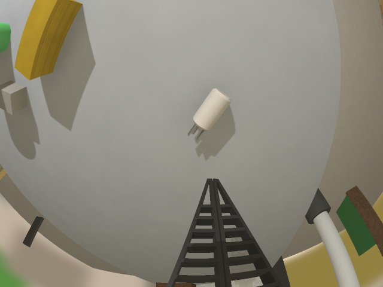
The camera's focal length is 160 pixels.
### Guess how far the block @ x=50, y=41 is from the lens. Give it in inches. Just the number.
4.4

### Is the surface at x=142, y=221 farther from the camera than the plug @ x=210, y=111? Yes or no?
yes

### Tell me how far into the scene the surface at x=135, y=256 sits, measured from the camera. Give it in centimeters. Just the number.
50.5

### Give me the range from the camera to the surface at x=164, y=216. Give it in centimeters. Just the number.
32.8

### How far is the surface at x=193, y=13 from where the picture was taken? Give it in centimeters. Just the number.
13.8

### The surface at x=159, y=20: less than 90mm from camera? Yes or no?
no

